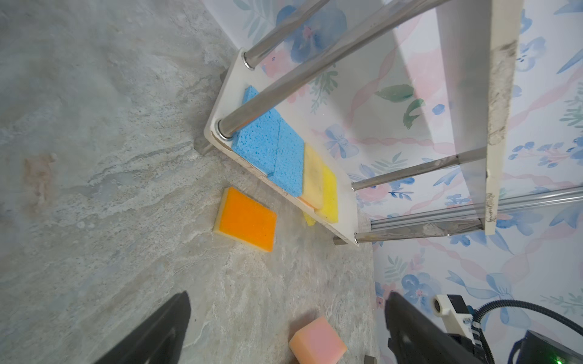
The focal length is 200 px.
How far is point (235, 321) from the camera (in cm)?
30.3
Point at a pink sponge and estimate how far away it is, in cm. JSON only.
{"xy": [316, 345], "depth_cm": 36.5}
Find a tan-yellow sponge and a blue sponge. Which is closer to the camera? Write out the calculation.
Tan-yellow sponge: pixel (312, 193), depth ≈ 39.4 cm
Blue sponge: pixel (253, 146), depth ≈ 30.4 cm
Depths: 30.4 < 39.4
Closer to the camera: blue sponge
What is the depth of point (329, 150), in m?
0.69
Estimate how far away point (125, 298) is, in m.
0.21
